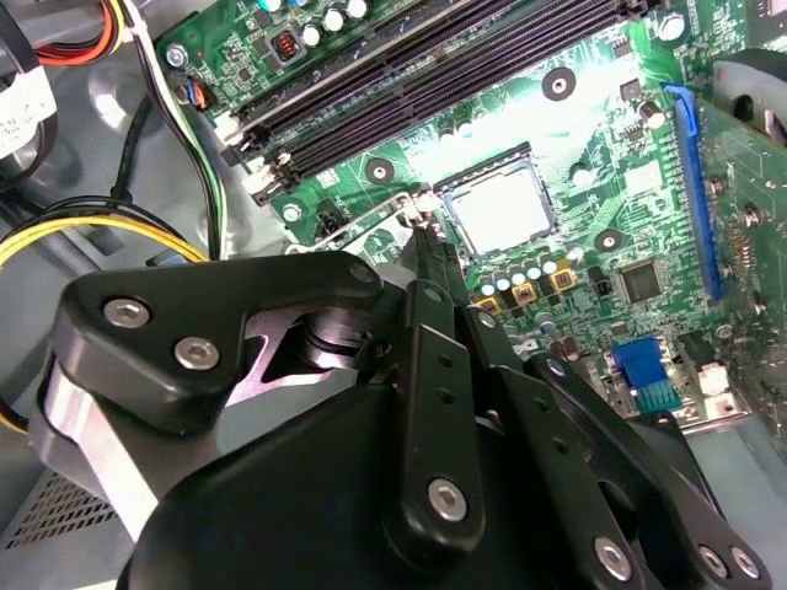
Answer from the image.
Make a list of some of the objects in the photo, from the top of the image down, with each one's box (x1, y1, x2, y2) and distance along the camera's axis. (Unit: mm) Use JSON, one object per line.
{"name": "green expansion card", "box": [159, 0, 787, 423], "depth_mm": 193}
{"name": "green motherboard", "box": [273, 20, 719, 354], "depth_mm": 198}
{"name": "yellow and black cable", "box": [0, 197, 208, 434], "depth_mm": 162}

